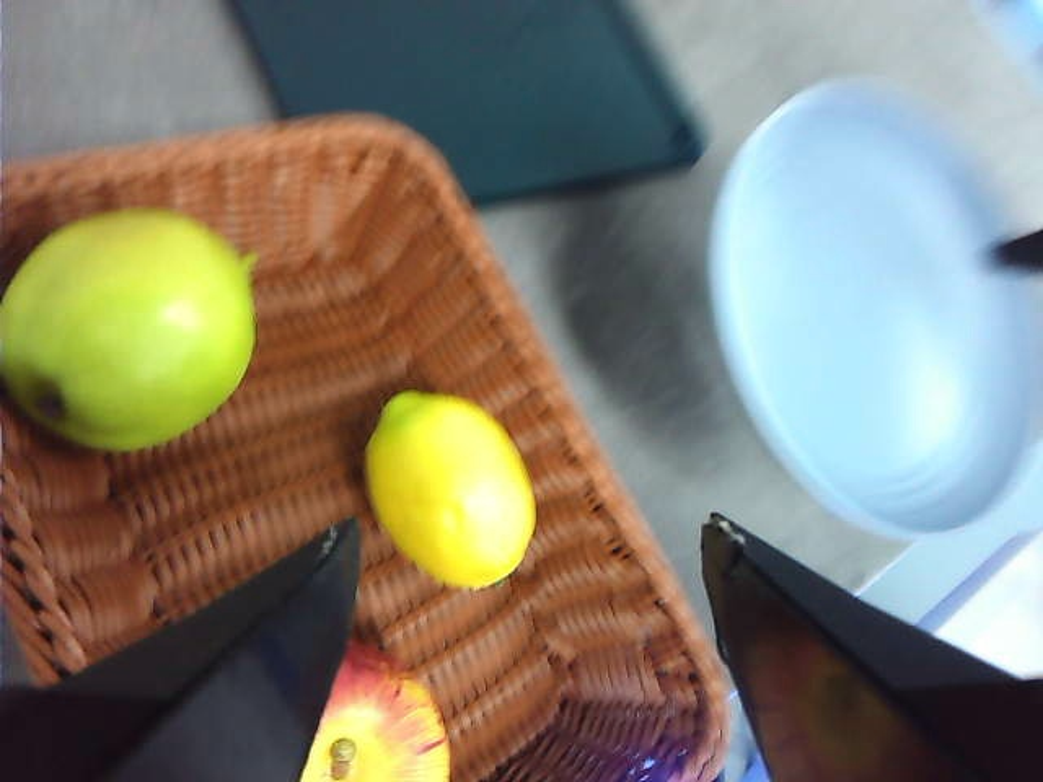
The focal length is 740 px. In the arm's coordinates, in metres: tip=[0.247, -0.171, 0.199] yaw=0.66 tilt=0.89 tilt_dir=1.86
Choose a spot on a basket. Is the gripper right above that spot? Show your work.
Basket: pixel (603, 540)
Where the gripper would land: (336, 657)
Offset right in the picture ≈ 0.091 m
Offset up in the picture ≈ 0.042 m
Picture right, in the arm's axes = (cos(yaw), sin(yaw)) = (cos(0.66), sin(0.66)) = (0.790, 0.613)
Picture up, in the arm's axes = (-sin(yaw), cos(yaw)) = (-0.613, 0.790)
Move = offset right * picture right + offset up * picture up = 0.091 * (0.790, 0.613) + 0.042 * (-0.613, 0.790) = (0.046, 0.089) m
Goal = tip + move = (0.247, -0.171) + (0.046, 0.089) = (0.293, -0.082) m
Length of the move = sqrt(0.046^2 + 0.089^2) = 0.100 m
Lined up (within 0.02 m)? 0.100 >= 0.02, so no
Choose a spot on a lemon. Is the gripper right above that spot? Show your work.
Lemon: pixel (452, 491)
Where the gripper would land: (336, 657)
Offset right in the picture ≈ 0.022 m
Offset up in the picture ≈ 0.050 m
Picture right, in the arm's axes = (cos(yaw), sin(yaw)) = (cos(0.66), sin(0.66)) = (0.790, 0.613)
Picture up, in the arm's axes = (-sin(yaw), cos(yaw)) = (-0.613, 0.790)
Move = offset right * picture right + offset up * picture up = 0.022 * (0.790, 0.613) + 0.050 * (-0.613, 0.790) = (-0.013, 0.053) m
Goal = tip + move = (0.247, -0.171) + (-0.013, 0.053) = (0.234, -0.118) m
Length of the move = sqrt((-0.013)^2 + 0.053^2) = 0.055 m
Lined up (within 0.02 m)? 0.055 >= 0.02, so no
